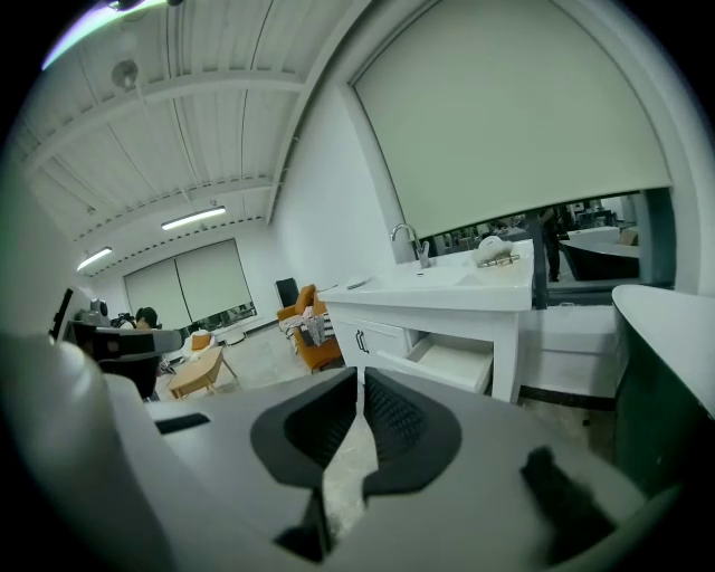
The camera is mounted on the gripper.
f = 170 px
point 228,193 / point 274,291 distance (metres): 2.652
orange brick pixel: No orange brick in this image
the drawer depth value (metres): 0.482
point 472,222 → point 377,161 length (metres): 0.804
